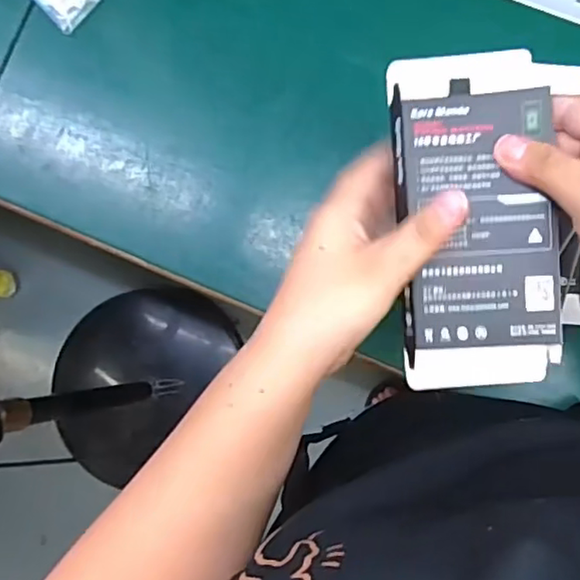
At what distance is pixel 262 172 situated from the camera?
18.89 inches

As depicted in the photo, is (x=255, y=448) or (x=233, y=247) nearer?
(x=255, y=448)

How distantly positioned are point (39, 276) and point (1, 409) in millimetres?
516

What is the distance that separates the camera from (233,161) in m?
0.488

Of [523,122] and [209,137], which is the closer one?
[523,122]

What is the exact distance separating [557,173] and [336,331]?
0.129 m

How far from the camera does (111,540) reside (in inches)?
11.90

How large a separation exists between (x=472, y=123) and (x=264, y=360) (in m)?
0.159

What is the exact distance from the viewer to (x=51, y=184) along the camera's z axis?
52.7 cm

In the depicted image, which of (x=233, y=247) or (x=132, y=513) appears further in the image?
(x=233, y=247)

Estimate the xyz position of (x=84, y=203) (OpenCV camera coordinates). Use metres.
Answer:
(-0.153, -0.068, 0.519)

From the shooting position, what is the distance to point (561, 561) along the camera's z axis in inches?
7.07

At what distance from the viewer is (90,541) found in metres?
0.308

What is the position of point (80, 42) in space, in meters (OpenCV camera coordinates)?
(-0.156, -0.195, 0.522)

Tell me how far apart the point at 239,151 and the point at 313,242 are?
202 mm

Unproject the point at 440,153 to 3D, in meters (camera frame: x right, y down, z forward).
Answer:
(0.080, -0.071, 0.311)

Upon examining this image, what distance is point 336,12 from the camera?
475mm

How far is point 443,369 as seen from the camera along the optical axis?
12.59 inches

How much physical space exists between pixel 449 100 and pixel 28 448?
1082 mm

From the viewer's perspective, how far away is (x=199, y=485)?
294 millimetres

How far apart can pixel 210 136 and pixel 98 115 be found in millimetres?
91
